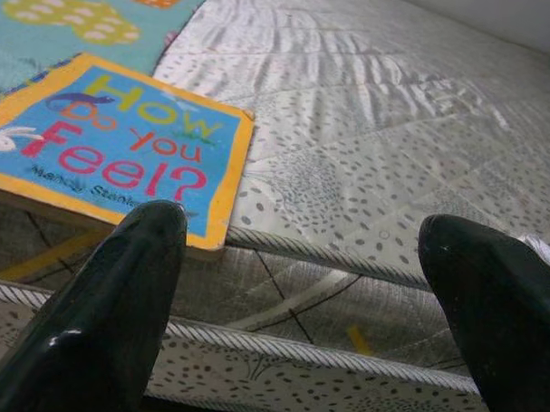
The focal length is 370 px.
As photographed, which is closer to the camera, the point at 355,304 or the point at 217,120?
the point at 355,304

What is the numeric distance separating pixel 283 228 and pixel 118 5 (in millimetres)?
391

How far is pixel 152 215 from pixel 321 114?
35.0 centimetres

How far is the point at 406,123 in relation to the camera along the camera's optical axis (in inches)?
18.27

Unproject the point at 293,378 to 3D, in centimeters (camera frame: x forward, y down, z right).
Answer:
(30.1, 14.1, 1.5)

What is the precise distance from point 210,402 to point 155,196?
22.2cm

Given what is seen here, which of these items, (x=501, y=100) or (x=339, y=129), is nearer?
(x=339, y=129)

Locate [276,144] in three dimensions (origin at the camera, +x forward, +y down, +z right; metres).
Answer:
(0.340, -0.057, 0.002)

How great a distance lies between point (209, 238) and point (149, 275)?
0.14m

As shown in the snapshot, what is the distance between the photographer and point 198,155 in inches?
10.98

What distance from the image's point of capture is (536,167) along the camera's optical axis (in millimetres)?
494

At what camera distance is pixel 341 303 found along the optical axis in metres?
0.25

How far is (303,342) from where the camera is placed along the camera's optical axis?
0.26 metres

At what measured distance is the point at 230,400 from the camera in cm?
34.0

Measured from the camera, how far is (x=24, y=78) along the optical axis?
0.920 feet

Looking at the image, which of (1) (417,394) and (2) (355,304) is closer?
(2) (355,304)

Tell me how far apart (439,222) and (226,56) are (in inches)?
16.45

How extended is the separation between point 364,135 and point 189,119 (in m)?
0.20

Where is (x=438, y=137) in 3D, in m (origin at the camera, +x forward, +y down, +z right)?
(0.463, -0.087, 0.207)

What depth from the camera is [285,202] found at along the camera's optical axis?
28.1 centimetres

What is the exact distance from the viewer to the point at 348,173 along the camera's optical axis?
340 mm

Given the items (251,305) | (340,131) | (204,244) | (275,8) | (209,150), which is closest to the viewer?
(204,244)

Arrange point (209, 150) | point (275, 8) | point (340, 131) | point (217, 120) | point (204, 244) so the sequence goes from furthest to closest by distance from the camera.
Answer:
point (275, 8) > point (340, 131) > point (217, 120) > point (209, 150) > point (204, 244)
